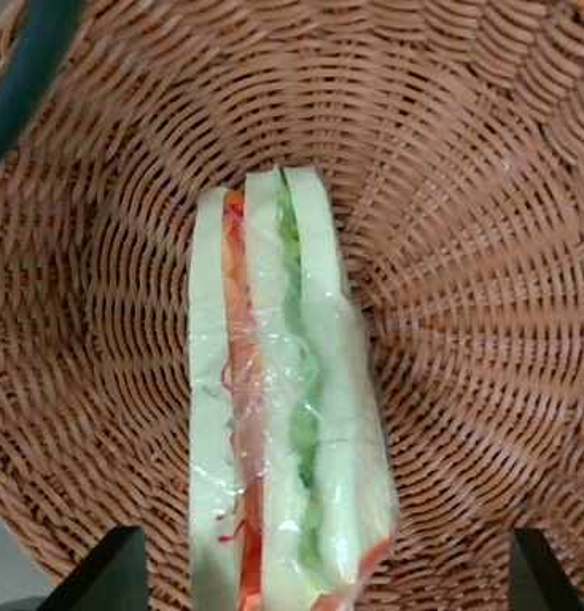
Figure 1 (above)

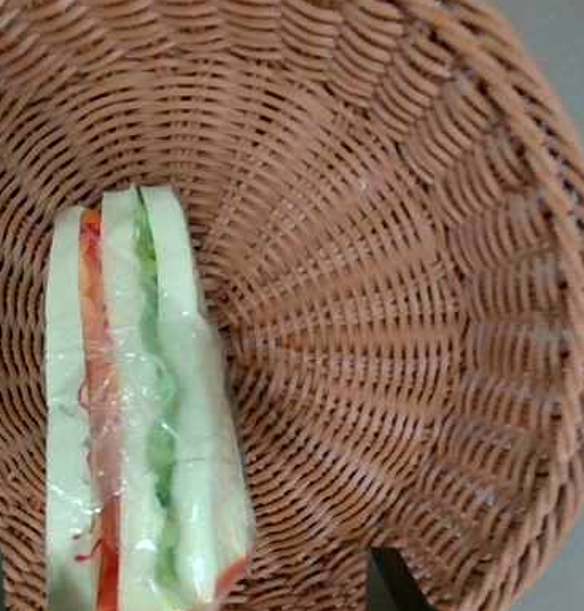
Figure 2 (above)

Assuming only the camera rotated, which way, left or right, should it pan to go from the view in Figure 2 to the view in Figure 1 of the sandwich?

left

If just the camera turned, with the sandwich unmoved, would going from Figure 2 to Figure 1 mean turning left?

yes

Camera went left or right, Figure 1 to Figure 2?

right

